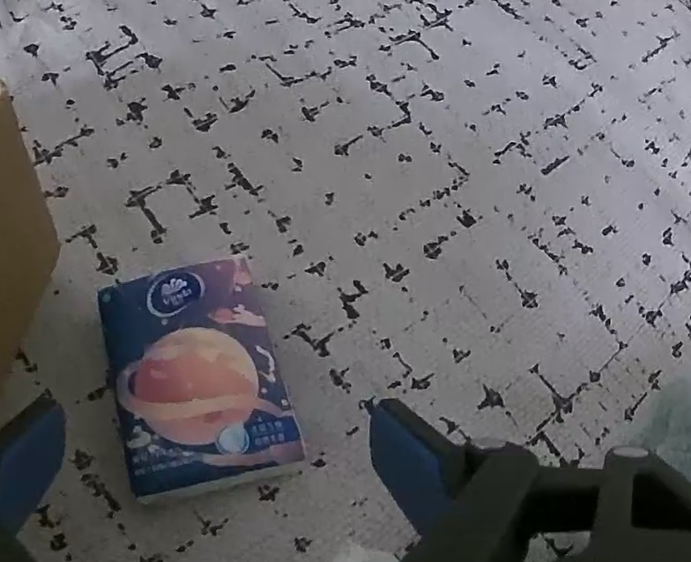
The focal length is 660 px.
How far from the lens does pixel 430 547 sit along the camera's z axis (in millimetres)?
74

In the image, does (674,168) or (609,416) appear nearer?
(609,416)

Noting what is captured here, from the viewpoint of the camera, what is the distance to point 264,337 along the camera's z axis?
0.648 ft

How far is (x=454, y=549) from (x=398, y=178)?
0.673ft

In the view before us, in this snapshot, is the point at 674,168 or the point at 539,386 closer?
the point at 539,386

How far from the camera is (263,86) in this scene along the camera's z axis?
27.4 centimetres

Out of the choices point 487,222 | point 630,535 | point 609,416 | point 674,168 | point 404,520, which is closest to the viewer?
point 630,535

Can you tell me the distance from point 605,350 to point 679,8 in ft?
0.899

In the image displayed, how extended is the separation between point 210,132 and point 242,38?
59 mm

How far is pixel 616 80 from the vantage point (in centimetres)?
32.6

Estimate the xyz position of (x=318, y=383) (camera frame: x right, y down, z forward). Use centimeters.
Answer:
(-0.8, 3.4, 21.4)

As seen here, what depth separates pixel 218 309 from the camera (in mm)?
199

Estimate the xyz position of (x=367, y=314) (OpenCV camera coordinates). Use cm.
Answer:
(0.8, 1.2, 23.2)

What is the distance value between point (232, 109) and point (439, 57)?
4.34 inches

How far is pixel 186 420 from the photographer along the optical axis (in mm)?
180

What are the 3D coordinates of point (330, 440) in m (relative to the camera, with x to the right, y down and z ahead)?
(-0.004, 0.051, 0.206)

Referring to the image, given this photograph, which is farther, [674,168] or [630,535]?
[674,168]

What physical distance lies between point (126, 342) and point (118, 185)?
76 millimetres

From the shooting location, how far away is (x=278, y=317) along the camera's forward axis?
8.82 inches

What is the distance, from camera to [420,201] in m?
0.263

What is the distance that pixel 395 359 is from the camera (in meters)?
0.224

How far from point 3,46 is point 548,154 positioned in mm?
255

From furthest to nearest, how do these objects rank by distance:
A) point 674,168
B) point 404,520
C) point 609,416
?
point 674,168
point 609,416
point 404,520
